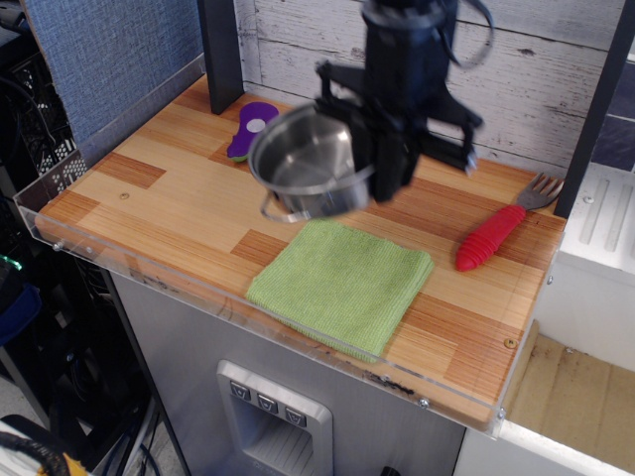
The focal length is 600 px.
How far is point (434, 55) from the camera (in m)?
0.31
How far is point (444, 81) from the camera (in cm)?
33.6
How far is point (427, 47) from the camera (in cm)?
30.4
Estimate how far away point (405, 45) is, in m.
0.29
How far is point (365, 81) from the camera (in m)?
0.32
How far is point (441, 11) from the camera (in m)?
0.29
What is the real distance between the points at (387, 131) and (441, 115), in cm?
3.8
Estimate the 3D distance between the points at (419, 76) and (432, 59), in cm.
1.3
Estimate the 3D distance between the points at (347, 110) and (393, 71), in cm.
4.8
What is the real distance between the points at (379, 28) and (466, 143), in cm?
7.4
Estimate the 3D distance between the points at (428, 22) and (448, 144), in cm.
6.6
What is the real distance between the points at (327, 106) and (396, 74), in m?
0.06
